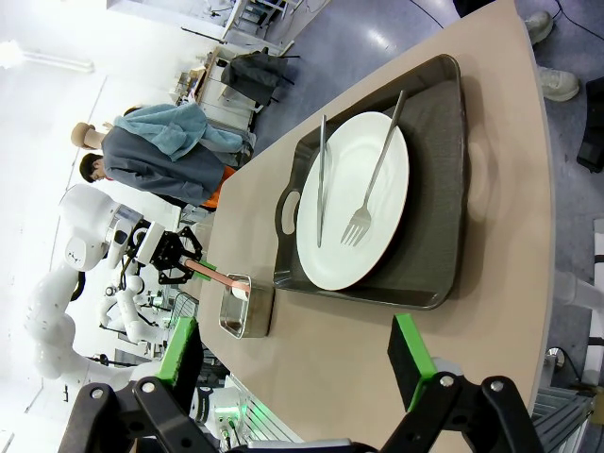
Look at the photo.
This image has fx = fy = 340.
From the camera's point of view, is the spot at pixel column 366, row 258 more than 20 cm away?
=> Yes
how far away is the spot at pixel column 184, row 159 from the camera in this shot
[centimeters] Tell me briefly.
=> Maybe 200.4 cm.
In this image, is the plate near column 344, row 167 over 70 cm away from the camera?
=> No
Out of the spot at pixel column 511, row 255 and the spot at pixel column 118, row 106, which is closer in? Tell me briefly.
=> Looks like the spot at pixel column 511, row 255.
